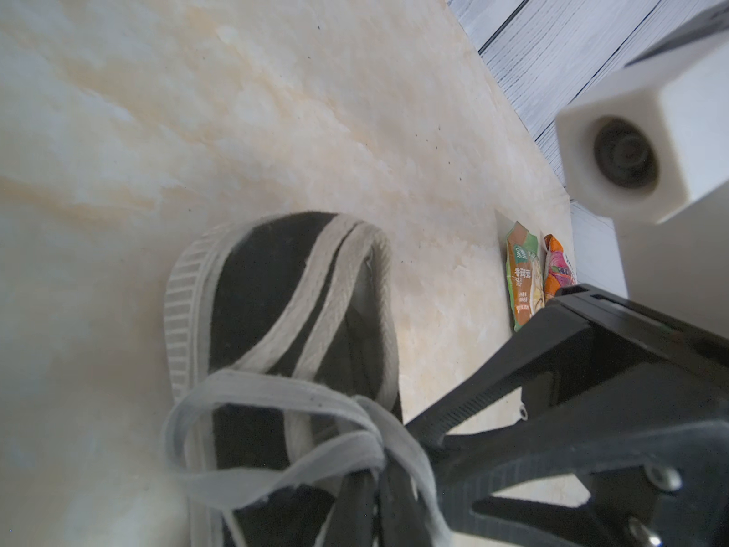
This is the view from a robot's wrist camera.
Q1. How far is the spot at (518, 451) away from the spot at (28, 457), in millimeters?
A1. 145 mm

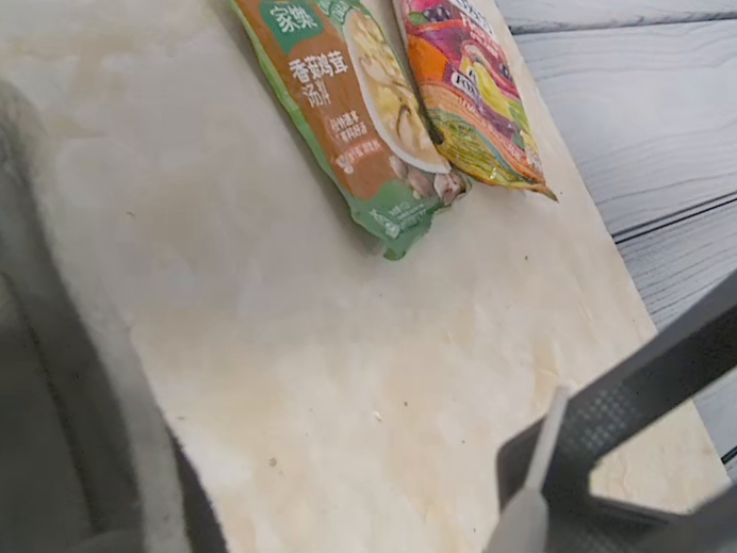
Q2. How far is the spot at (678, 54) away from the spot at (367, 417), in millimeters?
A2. 506 mm

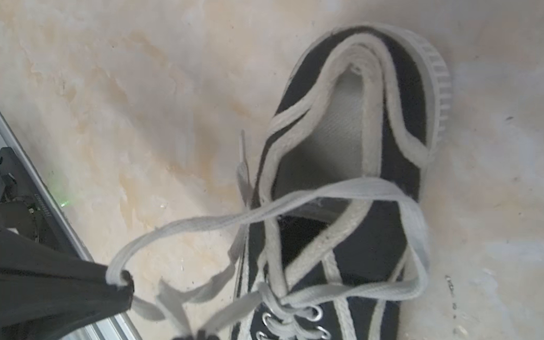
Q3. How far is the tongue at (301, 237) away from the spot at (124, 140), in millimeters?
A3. 205 mm

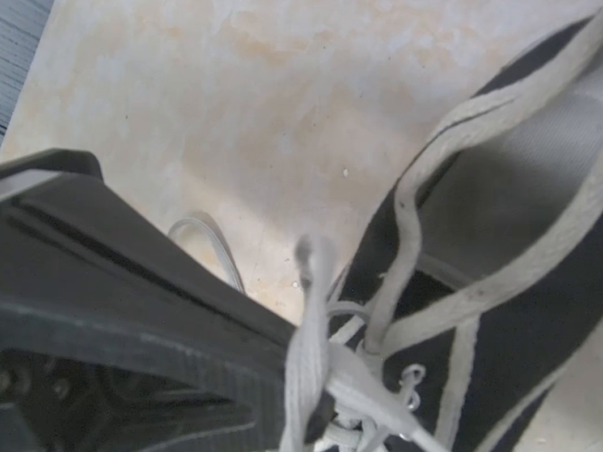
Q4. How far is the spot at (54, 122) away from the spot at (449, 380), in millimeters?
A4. 434 mm

